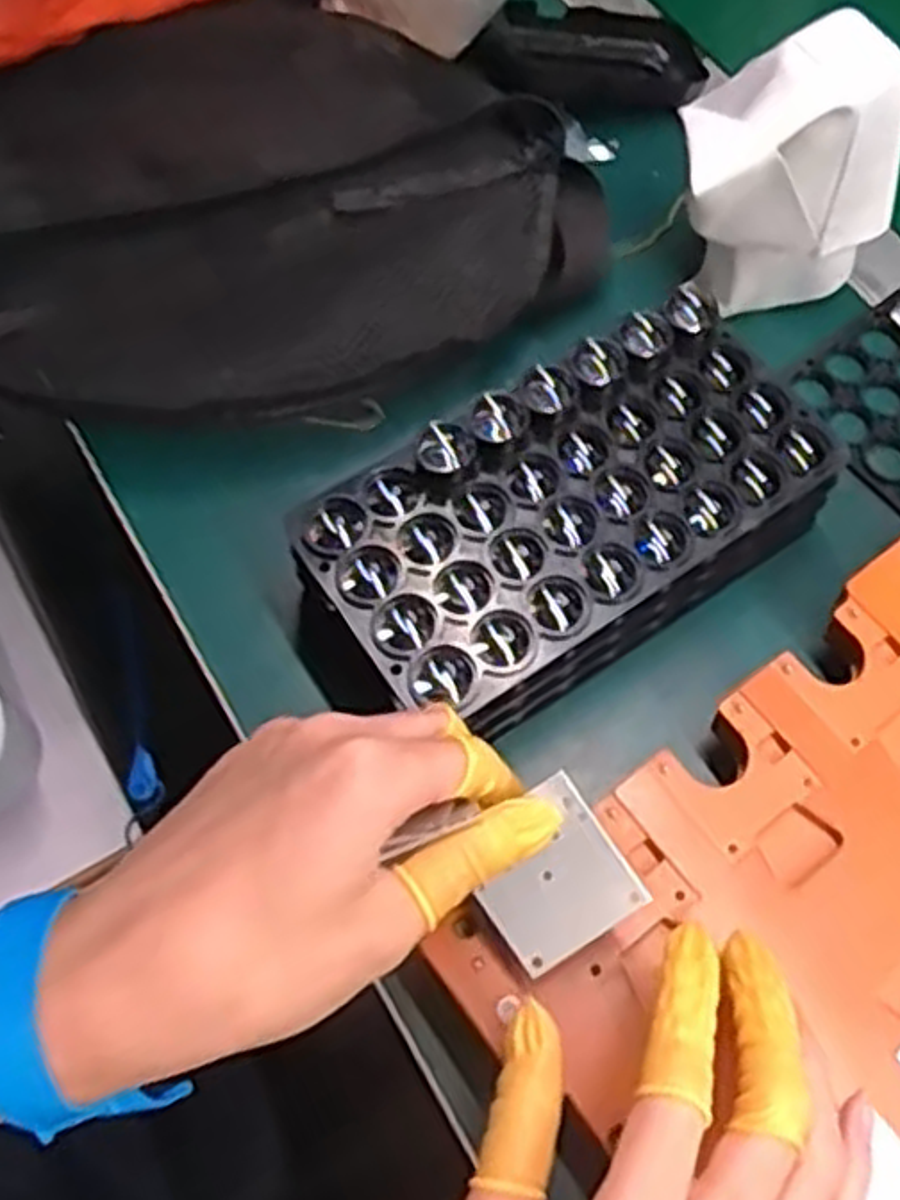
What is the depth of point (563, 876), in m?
0.34
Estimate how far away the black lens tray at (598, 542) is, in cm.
43.5
